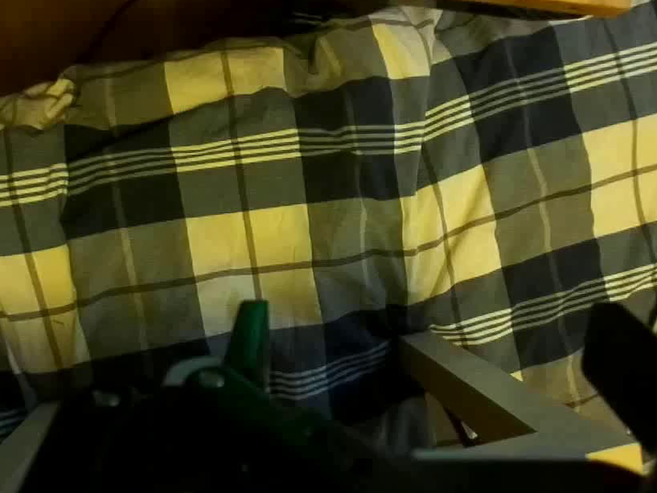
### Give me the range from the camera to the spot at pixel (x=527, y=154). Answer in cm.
66.3 cm

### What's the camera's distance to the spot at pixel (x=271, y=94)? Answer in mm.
635 mm

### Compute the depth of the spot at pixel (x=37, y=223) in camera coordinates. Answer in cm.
62.5 cm

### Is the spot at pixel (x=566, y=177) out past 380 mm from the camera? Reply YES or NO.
YES

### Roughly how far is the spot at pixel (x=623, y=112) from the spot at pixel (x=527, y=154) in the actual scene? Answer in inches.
4.6 in

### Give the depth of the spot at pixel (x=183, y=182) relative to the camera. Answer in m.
0.629 m

